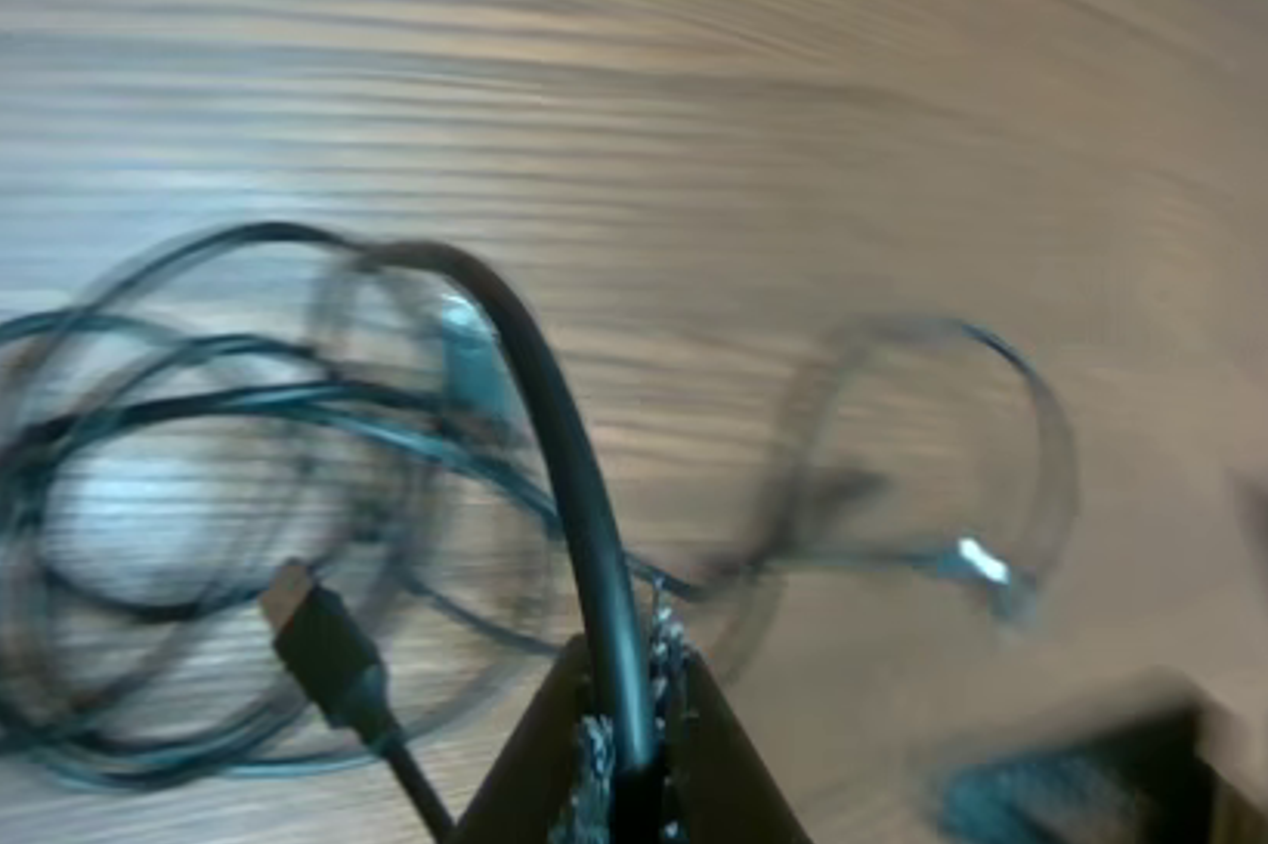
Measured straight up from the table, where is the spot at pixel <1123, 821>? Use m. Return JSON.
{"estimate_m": 0.142}
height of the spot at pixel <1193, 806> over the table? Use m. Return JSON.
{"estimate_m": 0.153}
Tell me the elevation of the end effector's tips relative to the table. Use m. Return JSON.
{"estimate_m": 0.211}
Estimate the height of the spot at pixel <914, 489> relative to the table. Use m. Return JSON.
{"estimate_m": 0.000}
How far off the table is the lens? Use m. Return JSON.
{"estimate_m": 0.293}
